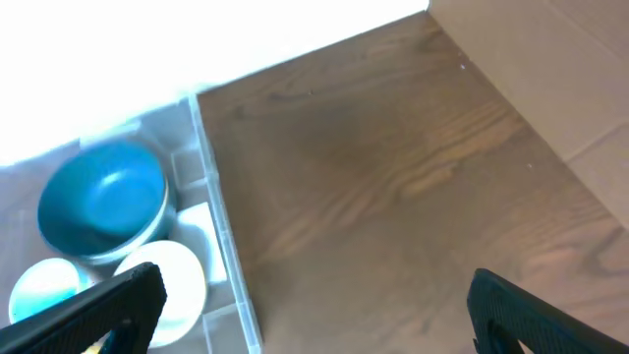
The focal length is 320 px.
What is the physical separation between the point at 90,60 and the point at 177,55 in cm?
12.1

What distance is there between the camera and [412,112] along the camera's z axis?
57.9 centimetres

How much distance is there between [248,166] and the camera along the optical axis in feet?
1.79

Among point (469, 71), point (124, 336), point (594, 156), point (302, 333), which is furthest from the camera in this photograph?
point (469, 71)

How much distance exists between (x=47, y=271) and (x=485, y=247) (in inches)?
22.70

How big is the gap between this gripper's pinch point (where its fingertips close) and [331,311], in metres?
0.38

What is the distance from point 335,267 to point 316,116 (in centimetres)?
27.1

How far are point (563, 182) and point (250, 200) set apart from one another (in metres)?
0.51

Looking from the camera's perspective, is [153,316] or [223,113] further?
[223,113]

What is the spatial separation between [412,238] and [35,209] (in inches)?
24.29

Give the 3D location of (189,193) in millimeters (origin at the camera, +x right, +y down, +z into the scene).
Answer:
(-203, 29, 527)

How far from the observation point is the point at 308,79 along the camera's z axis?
0.62m

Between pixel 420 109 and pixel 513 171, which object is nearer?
pixel 513 171

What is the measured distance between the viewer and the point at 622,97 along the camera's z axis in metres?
0.42

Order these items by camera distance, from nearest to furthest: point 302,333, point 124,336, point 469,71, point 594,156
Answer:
point 124,336, point 302,333, point 594,156, point 469,71

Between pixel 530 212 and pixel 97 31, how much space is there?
0.68m

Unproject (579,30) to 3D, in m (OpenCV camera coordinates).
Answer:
(0.366, -0.198, 0.432)

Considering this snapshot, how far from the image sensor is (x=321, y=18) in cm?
58.7

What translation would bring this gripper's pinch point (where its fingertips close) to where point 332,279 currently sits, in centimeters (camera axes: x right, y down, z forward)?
(3.1, 11.6, 36.7)

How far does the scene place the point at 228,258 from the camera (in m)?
0.48

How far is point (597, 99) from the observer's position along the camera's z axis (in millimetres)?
446

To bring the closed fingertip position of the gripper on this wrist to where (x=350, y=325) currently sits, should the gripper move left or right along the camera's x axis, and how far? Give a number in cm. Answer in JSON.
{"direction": "right", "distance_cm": 5.3}

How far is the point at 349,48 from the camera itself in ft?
2.14

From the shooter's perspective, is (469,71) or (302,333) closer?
(302,333)

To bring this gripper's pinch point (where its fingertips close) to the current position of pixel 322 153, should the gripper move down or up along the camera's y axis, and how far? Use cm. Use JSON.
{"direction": "up", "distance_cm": 7.2}

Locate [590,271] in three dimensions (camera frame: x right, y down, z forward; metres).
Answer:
(0.396, 0.137, 0.449)

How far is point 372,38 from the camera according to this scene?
0.66 meters
